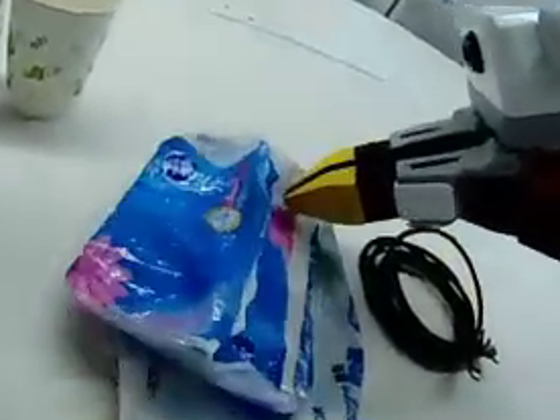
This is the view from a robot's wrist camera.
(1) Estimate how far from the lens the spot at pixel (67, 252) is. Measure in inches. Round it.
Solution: 7
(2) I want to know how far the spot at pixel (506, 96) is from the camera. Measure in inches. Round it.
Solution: 7
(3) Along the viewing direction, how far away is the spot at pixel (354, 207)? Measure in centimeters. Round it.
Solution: 22
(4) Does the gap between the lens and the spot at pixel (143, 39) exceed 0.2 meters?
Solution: yep
